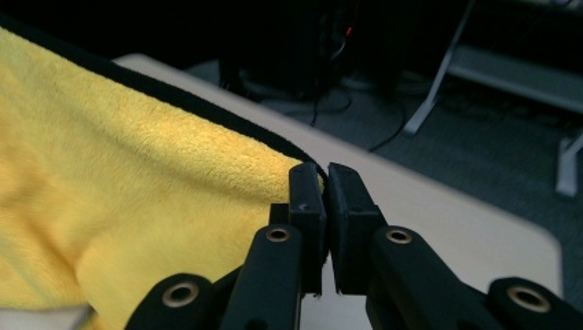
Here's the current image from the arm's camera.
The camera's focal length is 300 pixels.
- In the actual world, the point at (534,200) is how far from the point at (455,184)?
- roughly 33.6 centimeters
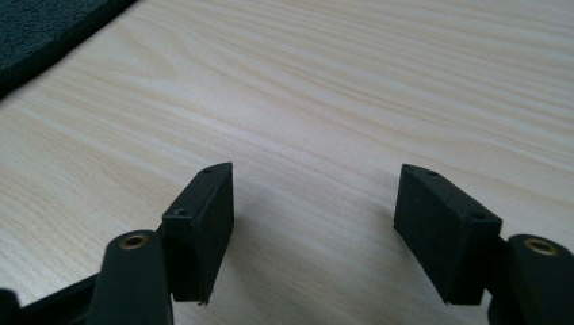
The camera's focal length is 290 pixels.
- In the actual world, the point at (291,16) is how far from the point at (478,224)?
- roughly 15.2 centimeters
